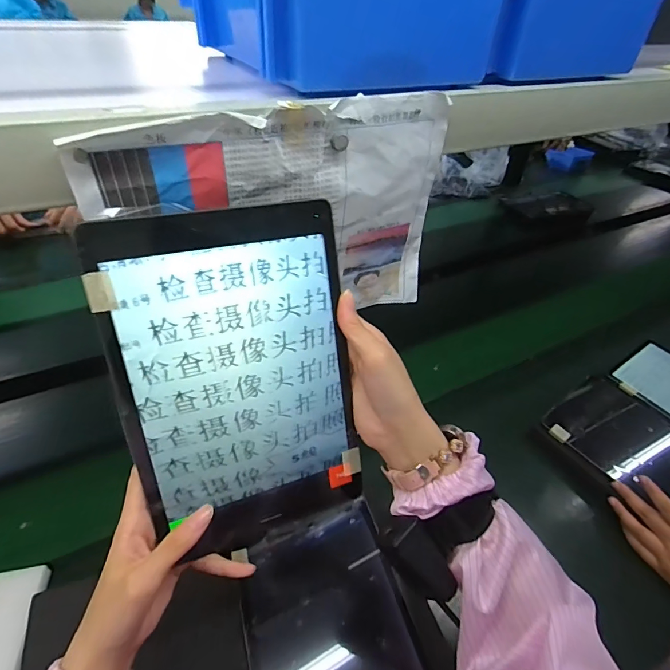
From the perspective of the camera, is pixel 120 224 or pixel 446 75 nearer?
pixel 120 224

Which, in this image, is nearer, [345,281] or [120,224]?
[120,224]

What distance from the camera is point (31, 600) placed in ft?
1.333

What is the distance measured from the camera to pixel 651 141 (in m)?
2.056

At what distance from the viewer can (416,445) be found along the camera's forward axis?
0.307 meters

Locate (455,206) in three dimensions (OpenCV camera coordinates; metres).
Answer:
(0.429, -0.458, 1.448)

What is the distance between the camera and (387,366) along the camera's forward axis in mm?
300

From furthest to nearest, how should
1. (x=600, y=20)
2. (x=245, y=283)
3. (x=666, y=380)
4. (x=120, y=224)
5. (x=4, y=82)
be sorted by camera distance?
(x=666, y=380)
(x=4, y=82)
(x=600, y=20)
(x=245, y=283)
(x=120, y=224)

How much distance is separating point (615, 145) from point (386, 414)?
7.319 ft

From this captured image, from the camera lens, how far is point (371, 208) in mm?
371

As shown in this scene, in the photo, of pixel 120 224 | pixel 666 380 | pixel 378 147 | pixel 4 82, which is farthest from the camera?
pixel 666 380

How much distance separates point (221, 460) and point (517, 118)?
0.414 meters

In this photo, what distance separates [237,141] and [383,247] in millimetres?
184

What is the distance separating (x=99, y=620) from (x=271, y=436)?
15.6cm

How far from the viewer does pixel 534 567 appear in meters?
0.296

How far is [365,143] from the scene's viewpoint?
0.330m

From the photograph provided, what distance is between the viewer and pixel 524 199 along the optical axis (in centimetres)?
141.9

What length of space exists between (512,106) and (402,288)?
20.2 cm

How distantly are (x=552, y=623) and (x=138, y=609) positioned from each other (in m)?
0.275

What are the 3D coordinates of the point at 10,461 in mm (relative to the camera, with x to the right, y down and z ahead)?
(-460, 180, 577)

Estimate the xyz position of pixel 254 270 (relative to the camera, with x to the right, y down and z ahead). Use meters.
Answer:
(-0.057, -0.046, 0.287)

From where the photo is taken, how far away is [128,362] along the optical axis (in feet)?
0.879

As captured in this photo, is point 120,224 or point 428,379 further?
point 428,379
